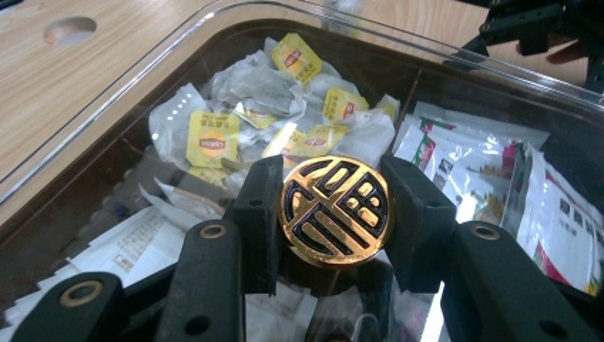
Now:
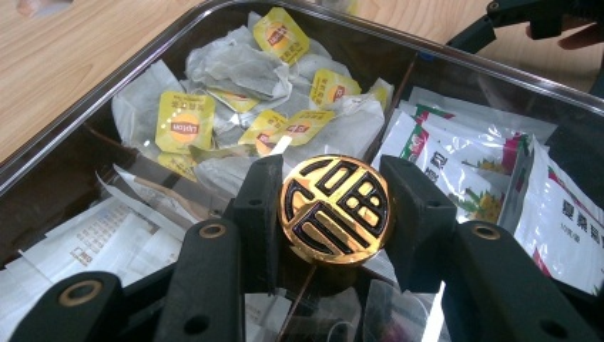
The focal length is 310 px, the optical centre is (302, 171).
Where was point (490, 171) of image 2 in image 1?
[492, 176]
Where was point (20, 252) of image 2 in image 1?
[68, 260]
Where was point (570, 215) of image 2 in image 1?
[567, 212]
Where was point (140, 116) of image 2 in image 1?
[173, 134]
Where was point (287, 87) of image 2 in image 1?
[301, 104]
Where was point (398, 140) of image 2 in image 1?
[408, 149]
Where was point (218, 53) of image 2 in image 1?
[242, 75]
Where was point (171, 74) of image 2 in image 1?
[199, 95]
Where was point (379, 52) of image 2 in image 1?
[385, 70]
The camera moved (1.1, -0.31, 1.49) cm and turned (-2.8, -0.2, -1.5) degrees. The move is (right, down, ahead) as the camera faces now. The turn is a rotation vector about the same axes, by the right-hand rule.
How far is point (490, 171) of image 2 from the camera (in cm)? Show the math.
Match in image 1: (492, 176)
Lens distortion: small
With the camera's turn undone = (492, 176) rotated by (2.8, 0.2, 1.5) degrees = (493, 166)
Shift in y = 166 - 171 = -5 px, too small to triangulate
Depth by eye ≈ 15.3 cm
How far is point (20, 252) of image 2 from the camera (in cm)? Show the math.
Match in image 1: (68, 260)
Lens distortion: small
With the camera's turn undone = (68, 260) rotated by (2.8, 0.2, 1.5) degrees = (71, 238)
Shift in x = 71 - 20 = 51 px
Pixels from centre = 71 - 302 = -231 px
Depth = (focal length × move right - pixels from centre × move ahead) / shift = (310 × 1.1 - (-231) × 1.49) / 51 = (341 - (-344.19)) / 51 = 685.19 / 51 = 13.4 cm
